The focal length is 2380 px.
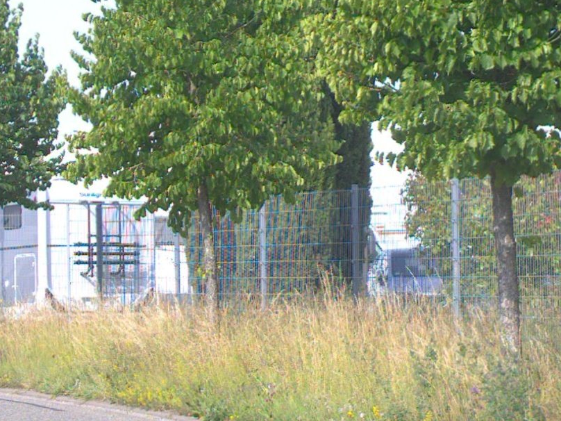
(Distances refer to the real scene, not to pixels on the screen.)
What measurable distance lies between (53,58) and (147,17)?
7681 millimetres

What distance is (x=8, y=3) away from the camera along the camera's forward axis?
102 ft

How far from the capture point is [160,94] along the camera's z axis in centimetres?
2418

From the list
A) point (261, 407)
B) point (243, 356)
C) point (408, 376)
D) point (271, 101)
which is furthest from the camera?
point (271, 101)

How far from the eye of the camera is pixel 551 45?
15285 millimetres

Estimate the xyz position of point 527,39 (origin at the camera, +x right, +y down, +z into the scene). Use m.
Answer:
(1.57, -1.08, 15.27)

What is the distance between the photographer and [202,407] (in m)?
20.9

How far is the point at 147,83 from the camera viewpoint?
79.4 feet

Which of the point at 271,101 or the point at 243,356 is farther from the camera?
the point at 271,101

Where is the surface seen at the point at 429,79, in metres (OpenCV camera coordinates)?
(0.94, -0.82, 15.13)

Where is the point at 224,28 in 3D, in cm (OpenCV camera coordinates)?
(-55, -178, 2346)

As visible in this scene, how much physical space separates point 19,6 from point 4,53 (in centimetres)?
86

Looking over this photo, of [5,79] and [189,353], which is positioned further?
[5,79]

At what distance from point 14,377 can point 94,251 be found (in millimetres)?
13843

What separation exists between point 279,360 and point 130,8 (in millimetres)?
4728

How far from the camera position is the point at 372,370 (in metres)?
18.5

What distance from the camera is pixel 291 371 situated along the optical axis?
1983 cm

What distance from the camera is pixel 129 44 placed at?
23510mm

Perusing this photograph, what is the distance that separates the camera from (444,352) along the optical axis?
51.8ft

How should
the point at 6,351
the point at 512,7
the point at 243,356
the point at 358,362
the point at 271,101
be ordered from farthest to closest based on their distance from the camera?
the point at 6,351, the point at 271,101, the point at 243,356, the point at 358,362, the point at 512,7

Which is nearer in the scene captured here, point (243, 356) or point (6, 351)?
point (243, 356)

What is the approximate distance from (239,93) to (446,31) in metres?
8.15

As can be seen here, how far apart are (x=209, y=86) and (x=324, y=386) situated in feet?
17.7
